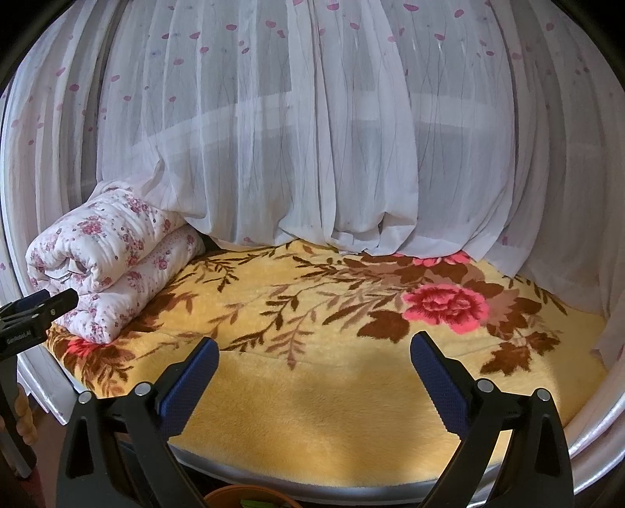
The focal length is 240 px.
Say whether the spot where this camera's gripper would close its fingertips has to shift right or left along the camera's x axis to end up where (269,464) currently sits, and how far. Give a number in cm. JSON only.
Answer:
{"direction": "left", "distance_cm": 5.4}

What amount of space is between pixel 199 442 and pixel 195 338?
23.6 centimetres

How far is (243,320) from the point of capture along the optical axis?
0.476m

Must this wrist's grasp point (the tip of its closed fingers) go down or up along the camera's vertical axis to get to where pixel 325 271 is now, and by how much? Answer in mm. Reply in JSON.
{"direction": "up", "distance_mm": 36}

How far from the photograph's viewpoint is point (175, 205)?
599mm

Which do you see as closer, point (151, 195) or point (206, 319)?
point (206, 319)

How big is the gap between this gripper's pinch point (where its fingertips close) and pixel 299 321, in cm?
34.9

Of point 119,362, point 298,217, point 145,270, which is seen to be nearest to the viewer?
point 119,362

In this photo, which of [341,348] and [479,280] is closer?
[341,348]

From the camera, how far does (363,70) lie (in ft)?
1.602

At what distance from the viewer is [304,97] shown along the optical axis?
52.2 centimetres

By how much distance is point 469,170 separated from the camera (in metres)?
0.547

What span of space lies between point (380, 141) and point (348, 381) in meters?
0.587

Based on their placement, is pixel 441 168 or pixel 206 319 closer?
pixel 206 319

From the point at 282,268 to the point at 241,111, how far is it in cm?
49.5

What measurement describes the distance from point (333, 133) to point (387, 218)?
281 mm

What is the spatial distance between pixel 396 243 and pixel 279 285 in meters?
0.356

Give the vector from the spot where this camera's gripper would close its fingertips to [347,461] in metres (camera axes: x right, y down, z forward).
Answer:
(0.034, 0.171, 0.071)

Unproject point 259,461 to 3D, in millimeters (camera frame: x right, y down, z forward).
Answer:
(-65, 227, 214)

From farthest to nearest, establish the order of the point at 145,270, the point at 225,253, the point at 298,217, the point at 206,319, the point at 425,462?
the point at 225,253 > the point at 298,217 > the point at 145,270 > the point at 206,319 > the point at 425,462

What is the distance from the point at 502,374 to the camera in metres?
0.251

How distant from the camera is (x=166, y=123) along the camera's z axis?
0.543m

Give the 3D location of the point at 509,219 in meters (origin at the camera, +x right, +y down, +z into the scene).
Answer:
(0.593, -0.157, 0.539)

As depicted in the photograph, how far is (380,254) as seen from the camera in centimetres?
70.1

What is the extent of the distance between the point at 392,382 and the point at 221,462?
0.260 meters

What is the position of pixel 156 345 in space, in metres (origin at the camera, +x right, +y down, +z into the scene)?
(-0.315, 0.148, 0.386)

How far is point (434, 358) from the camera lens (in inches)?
3.30
